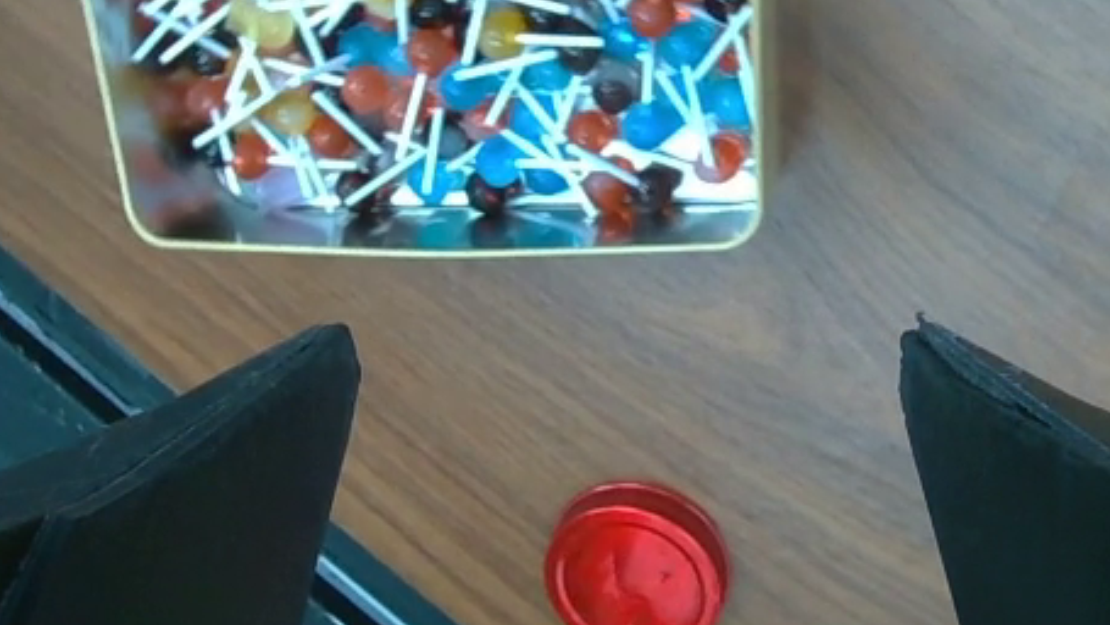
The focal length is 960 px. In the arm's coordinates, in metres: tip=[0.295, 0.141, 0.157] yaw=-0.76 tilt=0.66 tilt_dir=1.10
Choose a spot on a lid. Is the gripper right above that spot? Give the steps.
Lid: at (637, 567)
Going straight down, the gripper lands at: (731, 176)
Error right in the image ≈ -0.030 m
Error up in the image ≈ -0.136 m
Image right, in the arm's axes = (cos(yaw), sin(yaw)) = (cos(-0.76), sin(-0.76)) = (0.725, -0.689)
Image up, in the arm's axes = (-sin(yaw), cos(yaw)) = (0.689, 0.725)
Move = error right × image right + error up × image up = -0.030 × (0.725, -0.689) + (-0.136) × (0.689, 0.725) = (-0.115, -0.078) m
New position = tip + move = (0.295, 0.141) + (-0.115, -0.078) = (0.180, 0.063) m
Distance to move = √((-0.115)² + (-0.078)²) = 0.139 m
Lined up (within 0.02 m)? 0.139 ≥ 0.02, so no
